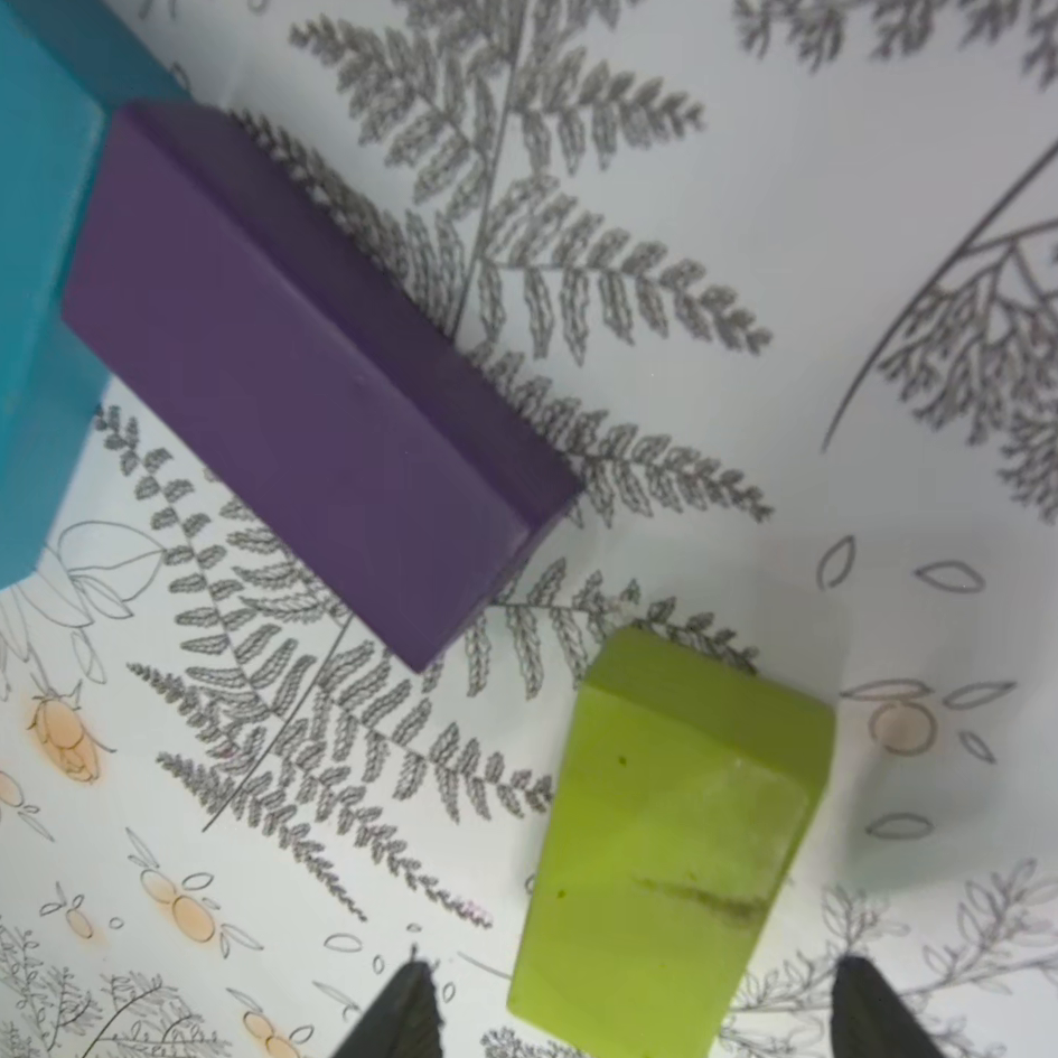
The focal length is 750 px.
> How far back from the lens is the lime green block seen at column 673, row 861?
approximately 9.3 cm
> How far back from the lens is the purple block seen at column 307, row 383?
approximately 8.3 cm
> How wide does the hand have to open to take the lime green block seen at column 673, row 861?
approximately 2.9 cm
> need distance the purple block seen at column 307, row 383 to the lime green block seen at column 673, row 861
approximately 6.8 cm
